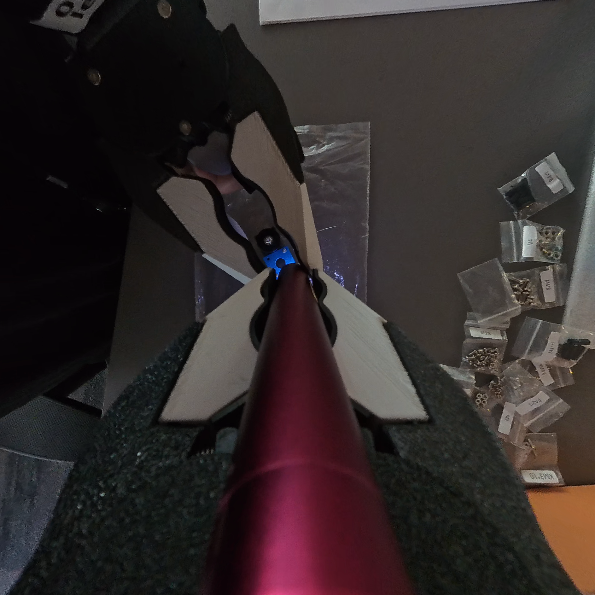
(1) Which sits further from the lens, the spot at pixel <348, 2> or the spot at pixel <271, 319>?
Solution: the spot at pixel <348, 2>
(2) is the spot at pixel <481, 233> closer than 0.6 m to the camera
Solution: yes
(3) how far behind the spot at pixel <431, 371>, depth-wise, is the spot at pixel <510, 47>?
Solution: 0.163 m
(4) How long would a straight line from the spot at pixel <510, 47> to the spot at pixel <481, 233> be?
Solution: 0.173 m
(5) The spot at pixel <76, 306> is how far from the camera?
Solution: 0.246 m
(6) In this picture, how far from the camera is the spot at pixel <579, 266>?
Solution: 0.241 m
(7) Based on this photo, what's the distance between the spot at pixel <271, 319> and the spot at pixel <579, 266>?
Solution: 0.319 m
